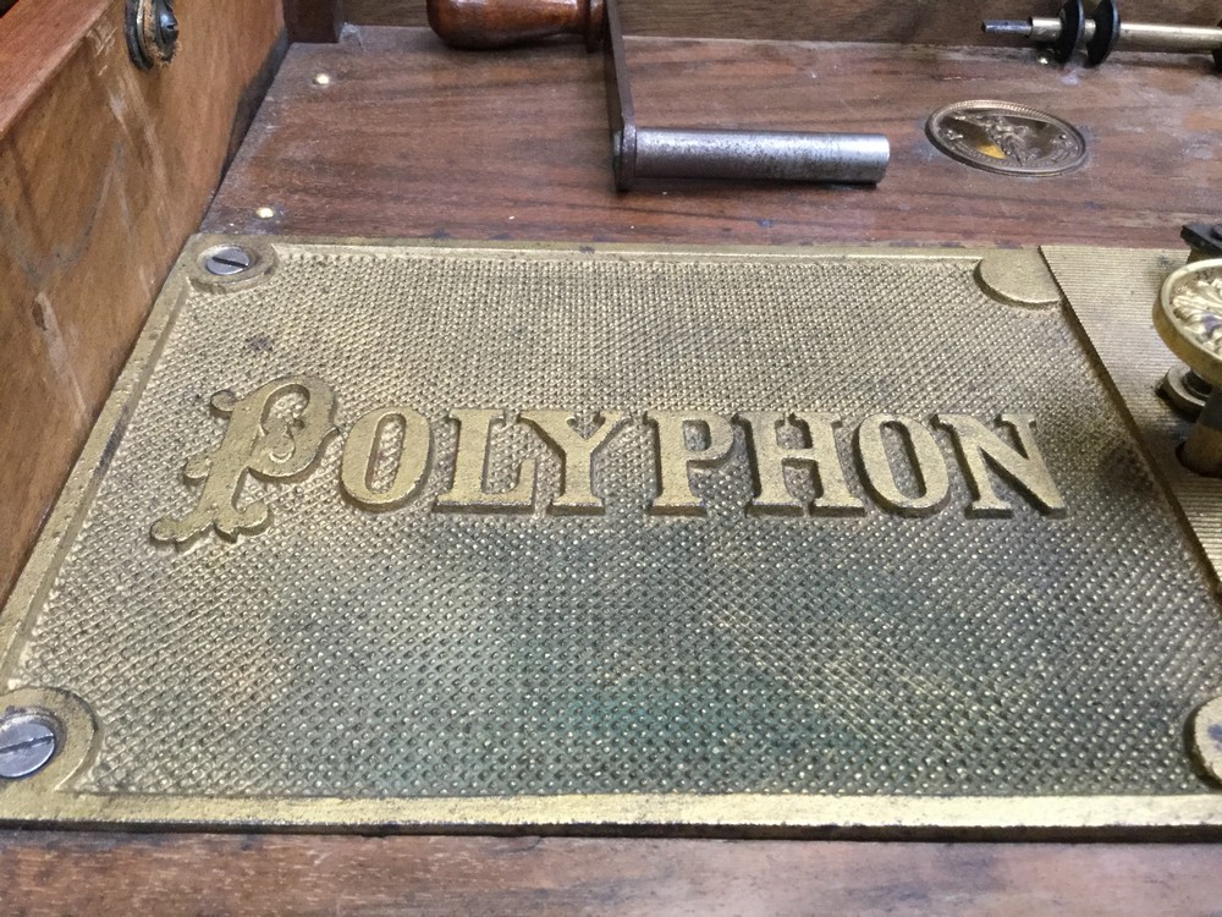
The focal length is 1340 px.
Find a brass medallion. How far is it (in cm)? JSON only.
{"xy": [1007, 138], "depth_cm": 27.6}
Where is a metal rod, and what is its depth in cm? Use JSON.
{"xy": [760, 154], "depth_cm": 25.3}
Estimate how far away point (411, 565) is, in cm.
19.4
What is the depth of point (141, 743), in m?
0.177
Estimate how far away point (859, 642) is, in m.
0.189
